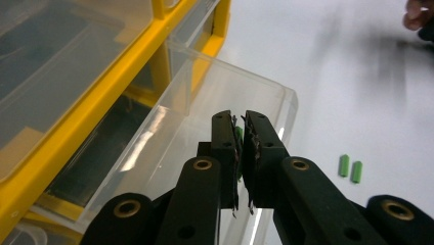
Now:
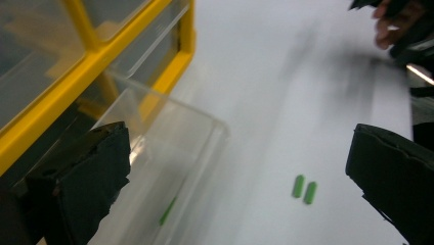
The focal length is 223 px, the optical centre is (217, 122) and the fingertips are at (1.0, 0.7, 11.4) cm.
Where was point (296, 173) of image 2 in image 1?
[339, 153]
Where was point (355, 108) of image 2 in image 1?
[390, 90]
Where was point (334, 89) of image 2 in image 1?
[366, 71]
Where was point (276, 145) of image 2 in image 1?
[316, 126]
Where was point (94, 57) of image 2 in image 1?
[160, 24]
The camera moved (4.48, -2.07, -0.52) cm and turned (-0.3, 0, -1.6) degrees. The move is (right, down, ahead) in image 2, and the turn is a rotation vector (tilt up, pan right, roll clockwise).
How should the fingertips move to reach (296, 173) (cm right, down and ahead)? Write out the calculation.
Same point in image 1: (339, 153)
Lens distortion: small
With the camera's turn undone = (339, 153) rotated by (0.3, 0, 1.6) degrees = (338, 155)
Parallax in x = 338 - 296 = 42 px
Pixels from centre = 338 - 217 = 121 px
Depth = (focal length × move right - pixels from centre × move ahead) / parallax = (223 × 4.48 - 121 × (-0.52)) / 42 = (999.04 - (-62.92)) / 42 = 1061.96 / 42 = 25.3 cm
Right of the camera = (x - centre x) × depth / focal length = (296 - 217) × 25.3 / 223 = 9.0 cm
Down from the camera = (y - centre y) × depth / focal length = (173 - 122) × 25.3 / 223 = 5.8 cm
Offset = (right, down, depth) - fingertips = (9.0, 5.8, 25.3) - (1.0, 0.7, 11.4) = (8.0, 5.1, 13.9) cm
Between the fingers? no
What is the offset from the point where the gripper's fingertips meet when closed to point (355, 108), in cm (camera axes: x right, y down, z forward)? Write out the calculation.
Same point in image 1: (390, 90)
Lens distortion: small
With the camera's turn undone = (390, 90) rotated by (0.3, 0, 1.6) degrees = (391, 94)
Parallax in x = 391 - 355 = 36 px
Pixels from centre = 391 - 217 = 174 px
Depth = (focal length × move right - pixels from centre × move ahead) / parallax = (223 × 4.48 - 174 × (-0.52)) / 36 = (999.04 - (-90.48)) / 36 = 1089.52 / 36 = 30.3 cm
Right of the camera ≈ 19.0 cm
Down from the camera ≈ -1.9 cm
Offset = (right, down, depth) - fingertips = (19.0, -1.9, 30.3) - (1.0, 0.7, 11.4) = (18.0, -2.6, 18.9) cm
Between the fingers? no
